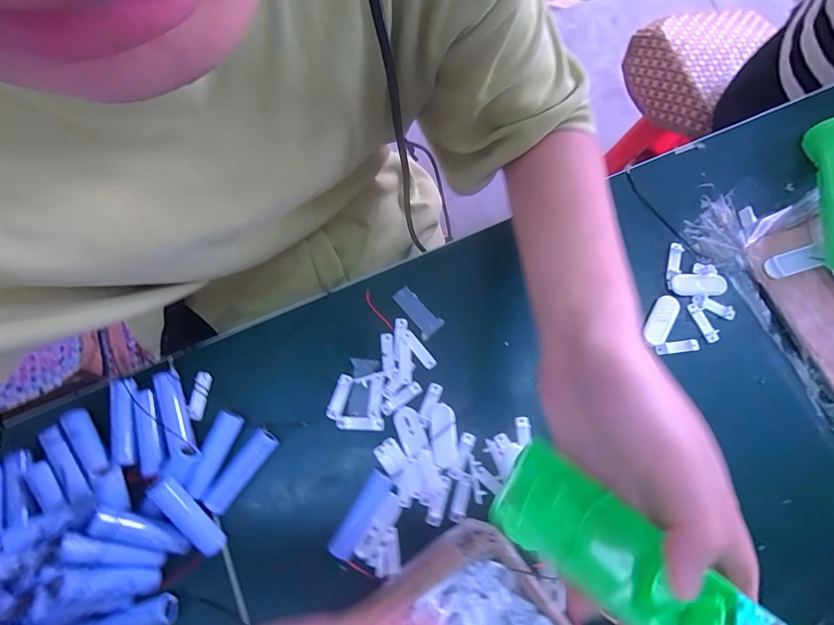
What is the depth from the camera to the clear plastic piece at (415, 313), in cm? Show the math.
Edge pixels: (397, 291), (435, 333)
Real size across the line of sight: about 5.0 cm
Size in pixels = sqrt((435 - 397)^2 + (333 - 291)^2) = 57 px
Focal length: about 410 px
Depth = focal length * real size / size in pixels = 410 * 5.0 / 57 = 36.0 cm
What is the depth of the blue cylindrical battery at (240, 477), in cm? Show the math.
Edge pixels: (270, 433), (208, 510)
Real size across the line of sight: about 7.8 cm
Size in pixels = sqrt((270 - 208)^2 + (510 - 433)^2) = 99 px
Depth = focal length * real size / size in pixels = 410 * 7.8 / 99 = 32.3 cm
